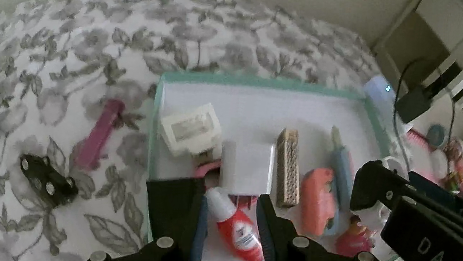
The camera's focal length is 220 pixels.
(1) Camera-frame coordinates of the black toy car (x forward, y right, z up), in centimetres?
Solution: [14.4, -16.3, -3.0]
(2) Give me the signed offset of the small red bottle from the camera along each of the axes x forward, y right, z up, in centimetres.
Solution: [16.5, 0.6, -6.7]
